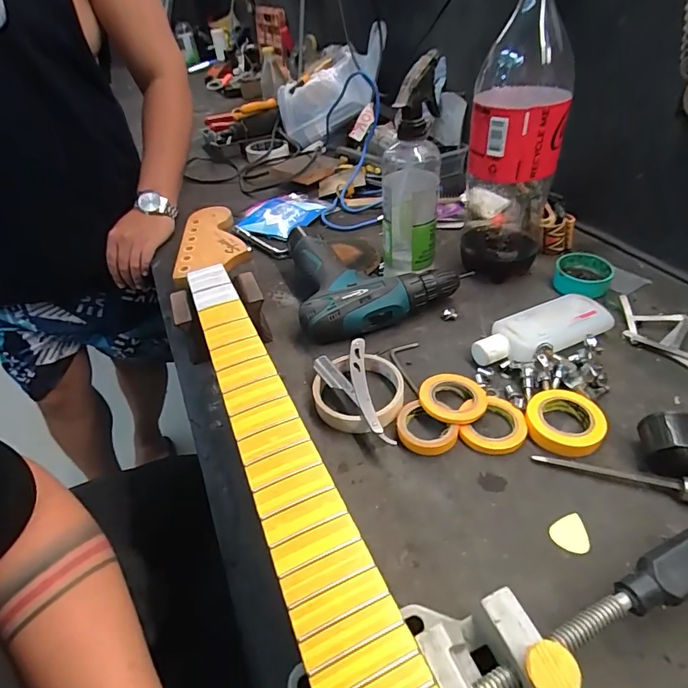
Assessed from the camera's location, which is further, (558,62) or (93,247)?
(93,247)

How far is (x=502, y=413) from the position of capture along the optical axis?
0.396 metres

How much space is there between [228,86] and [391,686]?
5.880 feet

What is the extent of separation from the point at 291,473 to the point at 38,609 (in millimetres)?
214

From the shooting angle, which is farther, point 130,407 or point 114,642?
point 130,407

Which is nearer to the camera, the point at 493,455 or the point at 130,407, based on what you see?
the point at 493,455

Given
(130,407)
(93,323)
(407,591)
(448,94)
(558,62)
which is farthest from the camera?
(130,407)

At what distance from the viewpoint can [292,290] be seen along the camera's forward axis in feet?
1.916

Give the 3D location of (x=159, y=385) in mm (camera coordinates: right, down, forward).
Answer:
(-477, 108, 1145)

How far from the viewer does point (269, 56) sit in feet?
3.644

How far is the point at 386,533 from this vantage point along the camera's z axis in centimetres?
32.9

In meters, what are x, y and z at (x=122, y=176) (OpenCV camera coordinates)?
(-0.380, -0.287, 0.758)

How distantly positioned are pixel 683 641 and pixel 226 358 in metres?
0.367

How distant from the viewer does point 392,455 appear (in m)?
0.379

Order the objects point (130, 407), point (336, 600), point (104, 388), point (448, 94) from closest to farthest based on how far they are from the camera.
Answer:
point (336, 600)
point (448, 94)
point (104, 388)
point (130, 407)

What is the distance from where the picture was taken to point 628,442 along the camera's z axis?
36.7 cm

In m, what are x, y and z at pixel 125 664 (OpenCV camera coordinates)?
(-0.156, 0.230, 0.316)

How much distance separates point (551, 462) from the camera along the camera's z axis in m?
0.356

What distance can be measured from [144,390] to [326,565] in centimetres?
103.2

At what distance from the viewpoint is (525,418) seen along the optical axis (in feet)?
1.266

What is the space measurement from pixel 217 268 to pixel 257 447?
25.4cm

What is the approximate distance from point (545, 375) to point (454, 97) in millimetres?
571

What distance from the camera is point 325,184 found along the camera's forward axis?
0.815 m
